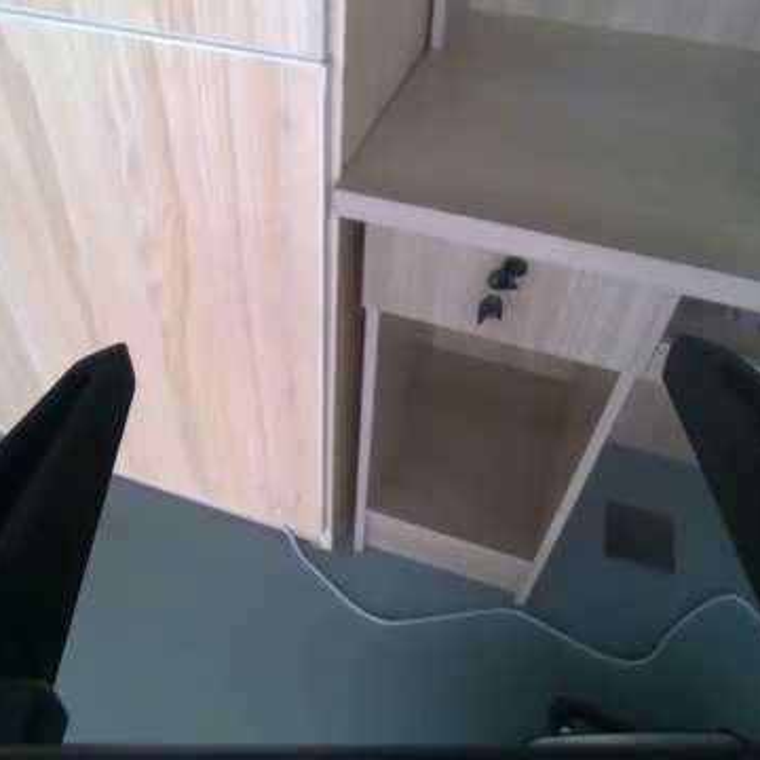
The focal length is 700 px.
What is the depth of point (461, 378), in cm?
111.4
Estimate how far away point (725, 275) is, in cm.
52.8
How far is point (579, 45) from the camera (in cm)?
76.5
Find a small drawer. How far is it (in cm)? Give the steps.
Position in the image: (587, 317)
Endpoints: (366, 263), (659, 335)
Apparent size = √((659 − 366)² + (335 − 263)²) = 302 px
Real size ≈ 26.3 cm
Distance from the camera = focal length × real size / apparent size = 700 × 26.3 / 302 = 61.0 cm
